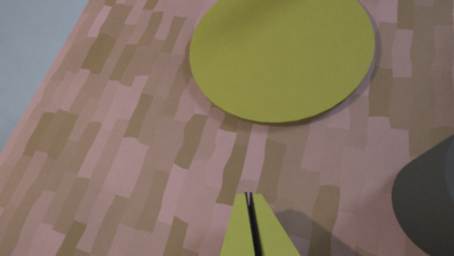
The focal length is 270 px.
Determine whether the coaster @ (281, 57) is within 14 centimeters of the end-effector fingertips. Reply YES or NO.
YES
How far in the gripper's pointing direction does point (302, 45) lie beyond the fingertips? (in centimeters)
6.0 centimeters
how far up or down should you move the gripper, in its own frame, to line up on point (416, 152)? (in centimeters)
up by 1.8 centimeters
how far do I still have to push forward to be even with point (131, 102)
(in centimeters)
6.2 centimeters
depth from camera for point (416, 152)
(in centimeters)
11.5 centimeters
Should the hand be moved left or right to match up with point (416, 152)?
right
